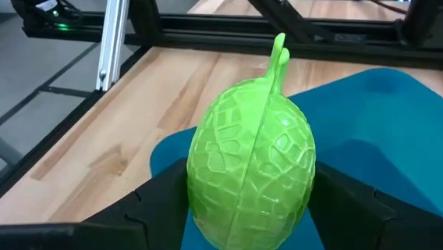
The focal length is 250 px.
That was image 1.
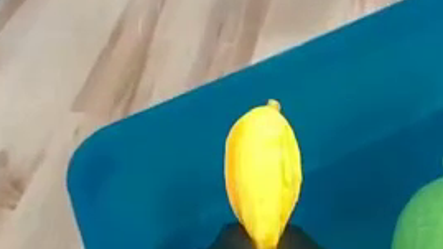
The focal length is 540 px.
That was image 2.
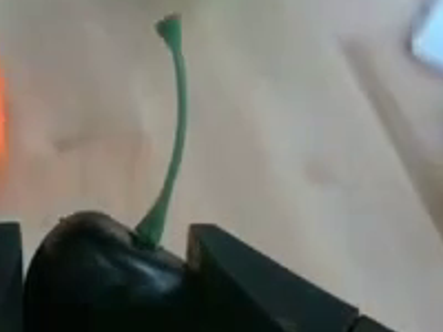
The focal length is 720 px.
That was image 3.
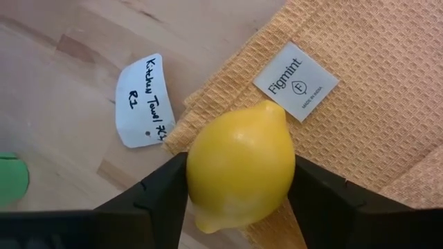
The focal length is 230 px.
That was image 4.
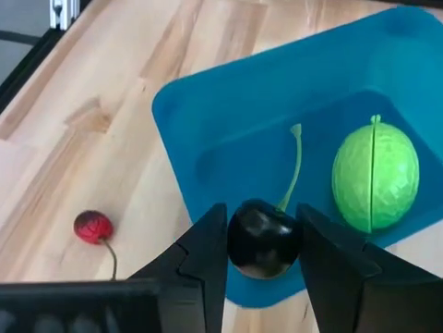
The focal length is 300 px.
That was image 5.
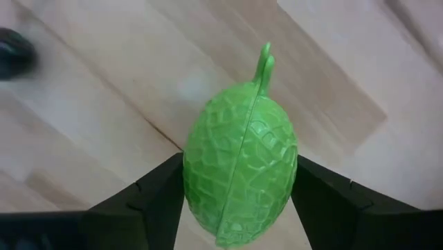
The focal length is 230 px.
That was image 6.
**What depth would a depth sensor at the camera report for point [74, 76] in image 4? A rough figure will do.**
141 millimetres

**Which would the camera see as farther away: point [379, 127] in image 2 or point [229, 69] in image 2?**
point [229, 69] in image 2

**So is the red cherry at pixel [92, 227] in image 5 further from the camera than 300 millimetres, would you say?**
no

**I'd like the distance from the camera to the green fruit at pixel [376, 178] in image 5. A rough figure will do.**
157 millimetres

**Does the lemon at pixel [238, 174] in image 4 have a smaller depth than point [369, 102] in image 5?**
yes

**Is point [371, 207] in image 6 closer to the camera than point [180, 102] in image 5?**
yes

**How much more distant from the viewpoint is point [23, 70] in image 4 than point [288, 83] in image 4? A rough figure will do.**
43 millimetres

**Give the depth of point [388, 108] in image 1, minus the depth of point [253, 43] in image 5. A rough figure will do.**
-84 millimetres

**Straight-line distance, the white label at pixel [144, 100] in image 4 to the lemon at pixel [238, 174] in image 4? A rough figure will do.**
69 millimetres

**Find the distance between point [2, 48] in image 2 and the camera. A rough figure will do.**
330 millimetres

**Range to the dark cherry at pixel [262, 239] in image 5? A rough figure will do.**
92 millimetres

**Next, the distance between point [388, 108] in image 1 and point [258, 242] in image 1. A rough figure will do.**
163 millimetres

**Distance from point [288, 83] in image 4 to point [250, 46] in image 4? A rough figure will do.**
25 millimetres

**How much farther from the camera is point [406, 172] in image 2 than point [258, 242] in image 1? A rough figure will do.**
141 millimetres

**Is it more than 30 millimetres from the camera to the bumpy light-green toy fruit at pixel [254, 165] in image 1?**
yes

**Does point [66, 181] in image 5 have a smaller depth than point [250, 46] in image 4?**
no

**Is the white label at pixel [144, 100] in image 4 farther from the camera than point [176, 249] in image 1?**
yes

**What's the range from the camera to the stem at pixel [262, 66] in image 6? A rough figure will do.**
92 millimetres

